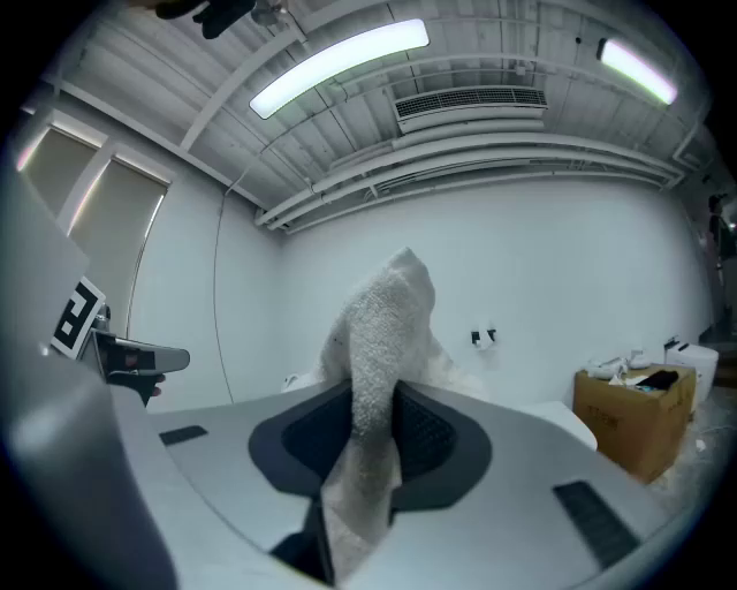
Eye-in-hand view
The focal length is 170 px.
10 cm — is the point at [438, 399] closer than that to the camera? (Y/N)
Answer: Y
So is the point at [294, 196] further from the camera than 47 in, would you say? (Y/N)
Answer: Y
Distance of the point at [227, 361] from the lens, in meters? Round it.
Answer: roughly 1.37 m
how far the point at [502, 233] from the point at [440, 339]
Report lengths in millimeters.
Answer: roughly 1078 mm
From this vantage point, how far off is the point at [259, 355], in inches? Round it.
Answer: roughly 67 in
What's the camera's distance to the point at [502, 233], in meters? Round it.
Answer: roughly 1.26 m
